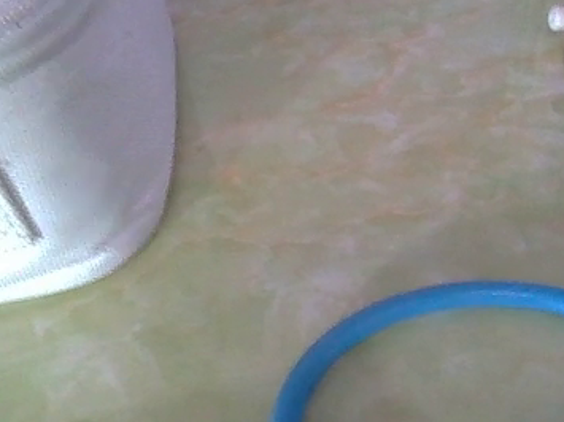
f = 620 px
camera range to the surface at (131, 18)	22.6 cm
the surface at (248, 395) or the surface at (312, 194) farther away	the surface at (312, 194)
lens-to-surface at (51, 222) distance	20.1 cm
